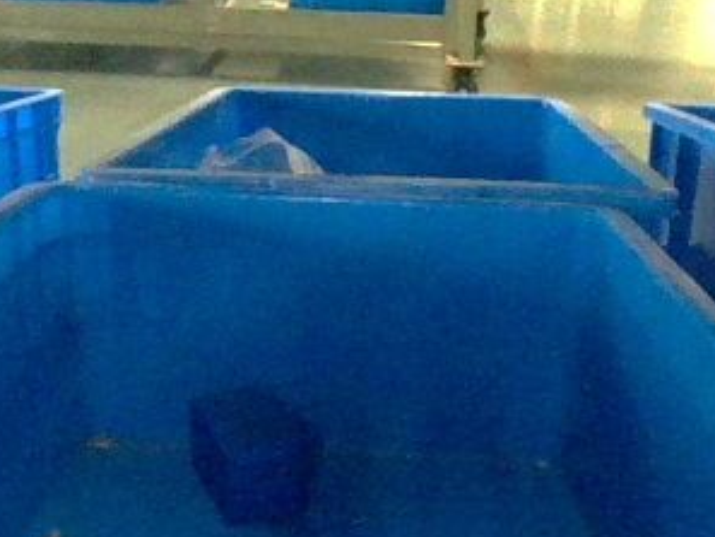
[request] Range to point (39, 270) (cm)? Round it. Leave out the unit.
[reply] 51
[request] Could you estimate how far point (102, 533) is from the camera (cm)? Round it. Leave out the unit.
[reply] 49
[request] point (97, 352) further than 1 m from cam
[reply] no
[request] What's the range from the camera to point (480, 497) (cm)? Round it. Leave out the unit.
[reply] 53
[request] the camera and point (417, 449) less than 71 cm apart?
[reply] yes
